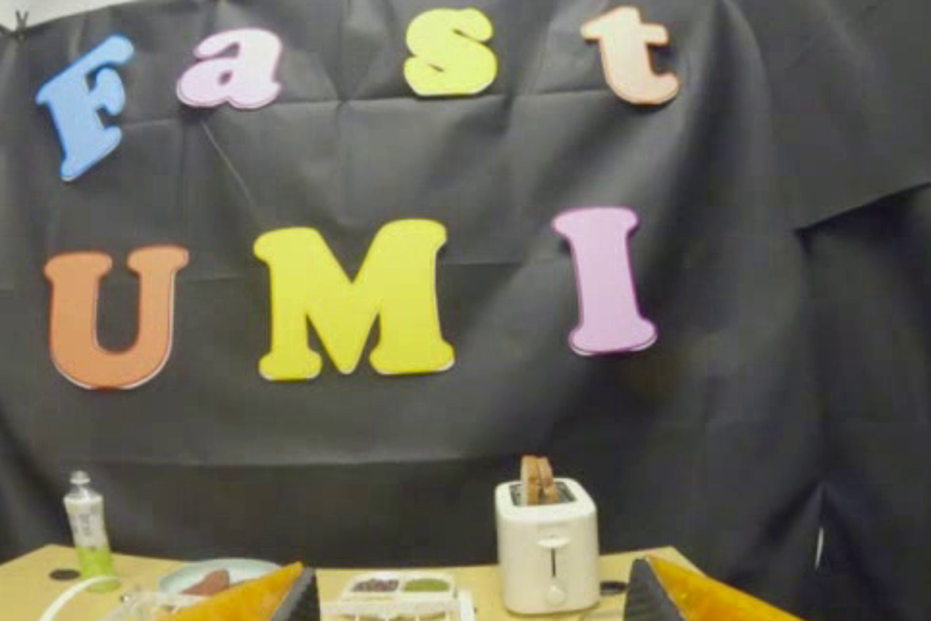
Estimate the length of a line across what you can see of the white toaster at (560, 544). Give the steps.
Actual size ≈ 12.4 cm
Edges: (498, 548), (599, 543)
Size in pixels = sqrt((599 - 498)^2 + (548 - 543)^2) = 101 px
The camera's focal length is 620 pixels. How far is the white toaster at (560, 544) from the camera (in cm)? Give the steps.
Depth = focal length * actual size / size in pixels = 620 * 12.4 / 101 = 76.1 cm
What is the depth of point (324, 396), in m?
1.067
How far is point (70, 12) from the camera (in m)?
1.240
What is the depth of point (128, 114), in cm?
107.9
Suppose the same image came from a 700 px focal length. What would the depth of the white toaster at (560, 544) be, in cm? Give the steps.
Depth = focal length * actual size / size in pixels = 700 * 12.4 / 101 = 85.9 cm
